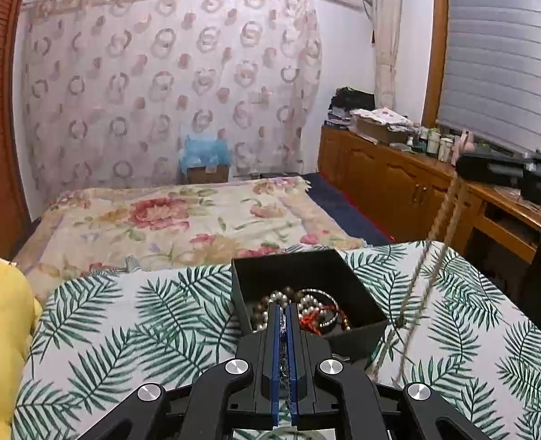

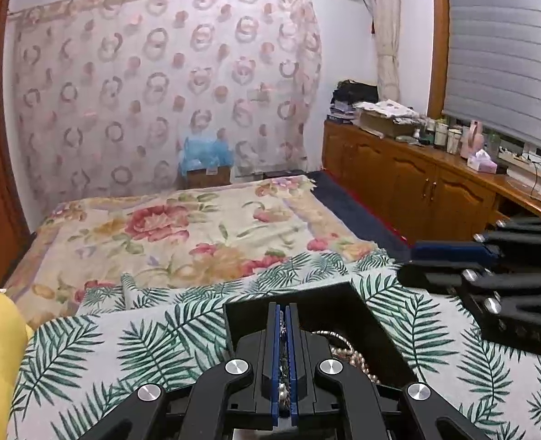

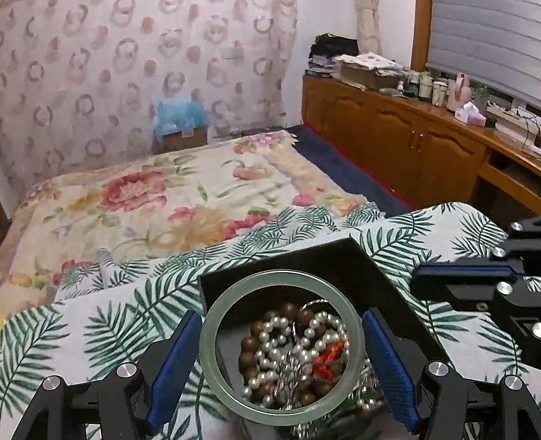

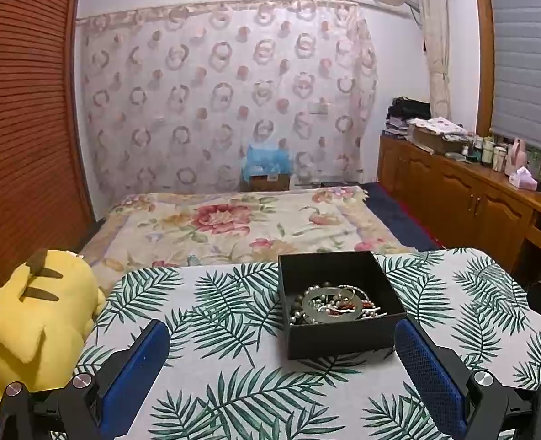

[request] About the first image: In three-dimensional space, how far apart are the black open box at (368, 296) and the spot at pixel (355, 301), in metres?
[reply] approx 0.023 m
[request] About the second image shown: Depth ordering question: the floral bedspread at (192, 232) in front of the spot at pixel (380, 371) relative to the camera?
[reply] No.
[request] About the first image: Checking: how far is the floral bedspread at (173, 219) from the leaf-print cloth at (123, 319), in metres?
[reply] Straight line: 0.852 m.
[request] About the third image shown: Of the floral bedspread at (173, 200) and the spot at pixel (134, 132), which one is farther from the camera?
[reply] The spot at pixel (134, 132) is the farther one.
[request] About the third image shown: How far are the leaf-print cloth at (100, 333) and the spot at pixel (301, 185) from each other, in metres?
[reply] Looks like 0.853 m.
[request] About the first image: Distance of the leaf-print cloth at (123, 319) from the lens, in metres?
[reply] 0.278 m or so.
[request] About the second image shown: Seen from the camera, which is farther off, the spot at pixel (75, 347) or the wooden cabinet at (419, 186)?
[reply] The wooden cabinet at (419, 186), by depth.
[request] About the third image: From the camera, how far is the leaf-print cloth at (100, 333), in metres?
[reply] About 0.204 m from the camera.
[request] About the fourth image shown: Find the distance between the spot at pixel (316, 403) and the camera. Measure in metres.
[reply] Estimated at 0.226 m.
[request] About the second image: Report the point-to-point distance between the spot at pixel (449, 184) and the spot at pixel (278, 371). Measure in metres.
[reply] About 1.492 m.
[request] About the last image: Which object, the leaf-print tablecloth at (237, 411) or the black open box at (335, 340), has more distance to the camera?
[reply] Farther: the black open box
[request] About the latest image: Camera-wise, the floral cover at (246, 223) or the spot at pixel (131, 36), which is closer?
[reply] The floral cover at (246, 223) sits closer.
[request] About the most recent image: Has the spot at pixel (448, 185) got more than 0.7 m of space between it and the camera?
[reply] Yes.
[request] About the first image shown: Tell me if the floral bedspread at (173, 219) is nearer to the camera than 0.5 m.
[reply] No.
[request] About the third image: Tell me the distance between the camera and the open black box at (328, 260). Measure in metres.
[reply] Roughly 0.221 m.
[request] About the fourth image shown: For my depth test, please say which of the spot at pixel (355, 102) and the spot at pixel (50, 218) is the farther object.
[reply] It's the spot at pixel (355, 102).
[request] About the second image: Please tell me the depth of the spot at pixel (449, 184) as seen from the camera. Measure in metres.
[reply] It's about 1.233 m away.
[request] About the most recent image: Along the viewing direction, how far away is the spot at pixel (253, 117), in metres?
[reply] Its depth is about 2.050 m.
